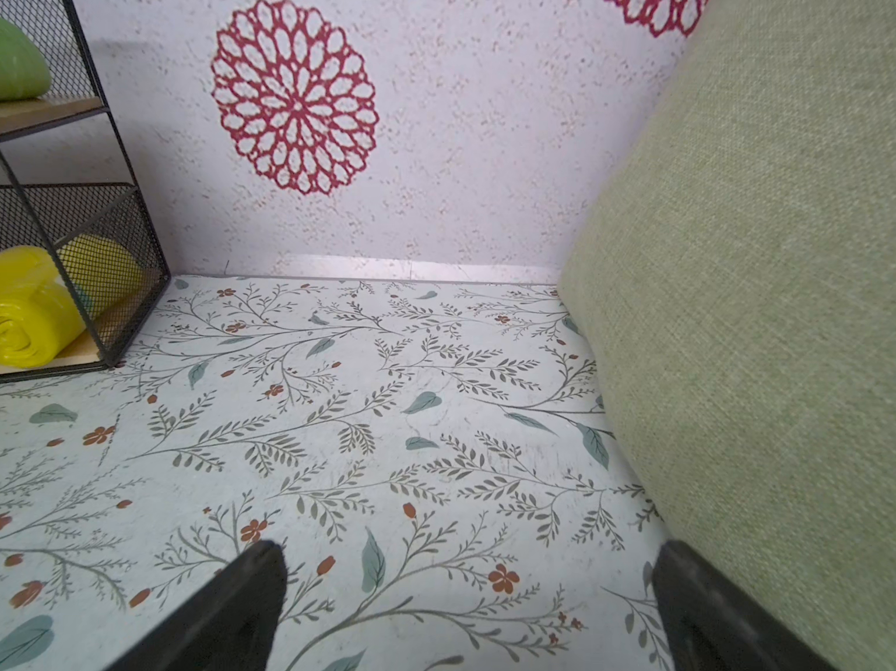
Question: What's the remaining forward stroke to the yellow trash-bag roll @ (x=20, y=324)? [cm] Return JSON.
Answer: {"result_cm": 18.7}

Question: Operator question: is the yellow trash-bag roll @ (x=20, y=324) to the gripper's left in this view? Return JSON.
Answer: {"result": true}

